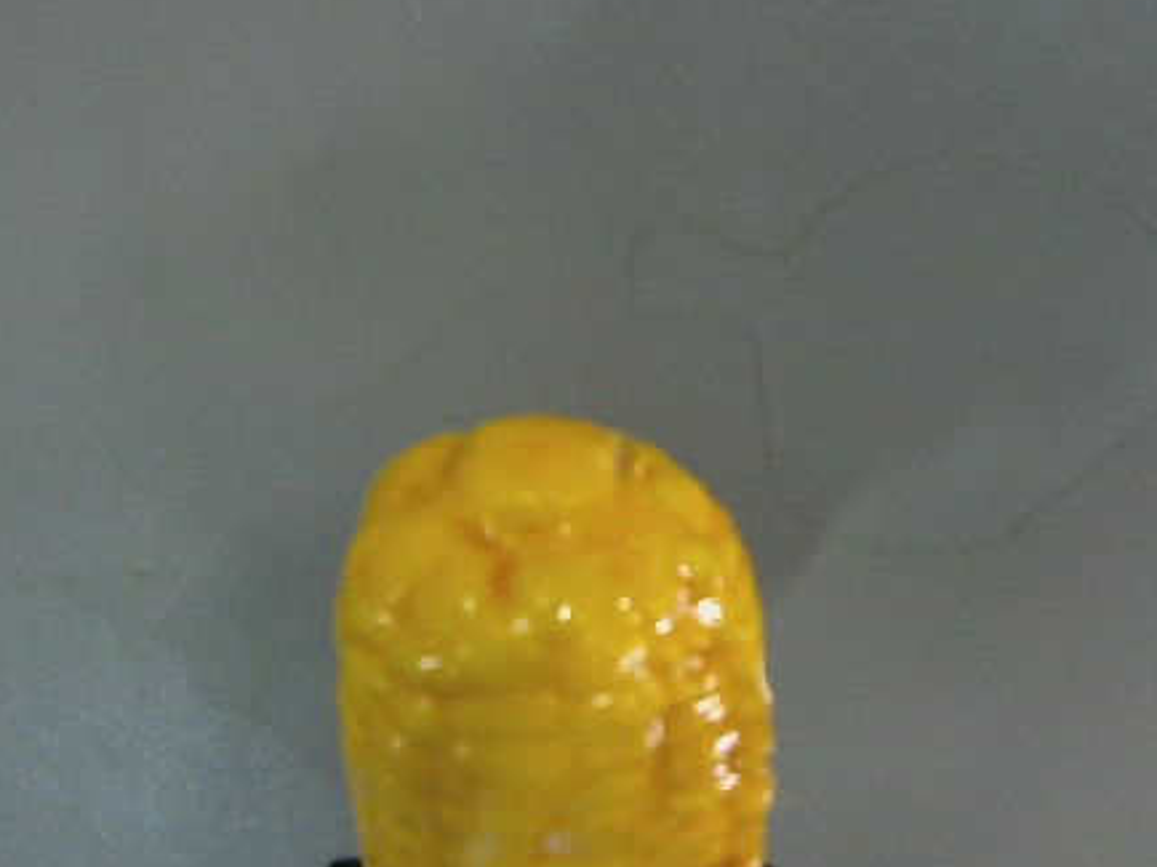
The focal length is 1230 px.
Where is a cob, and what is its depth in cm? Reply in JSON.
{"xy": [558, 681], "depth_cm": 12.6}
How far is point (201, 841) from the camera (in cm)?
22.3
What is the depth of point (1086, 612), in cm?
20.0
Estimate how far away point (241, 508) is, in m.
0.213
